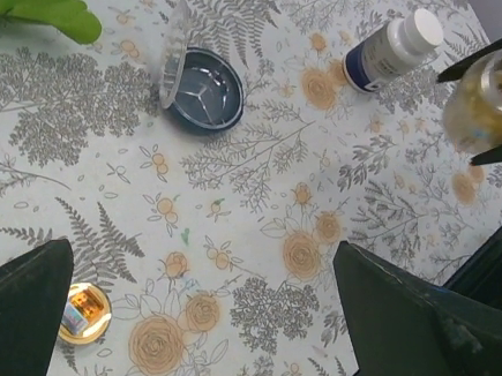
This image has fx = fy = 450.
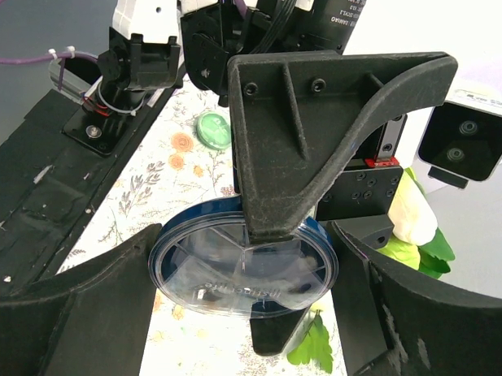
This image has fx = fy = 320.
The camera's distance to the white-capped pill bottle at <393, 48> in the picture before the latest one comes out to 43.6 centimeters.
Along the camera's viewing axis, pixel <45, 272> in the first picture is 12.1 centimeters out.
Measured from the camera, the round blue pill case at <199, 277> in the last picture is 12.5 centimeters away.
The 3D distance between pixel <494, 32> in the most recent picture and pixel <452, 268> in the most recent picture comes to 49.8 centimeters.
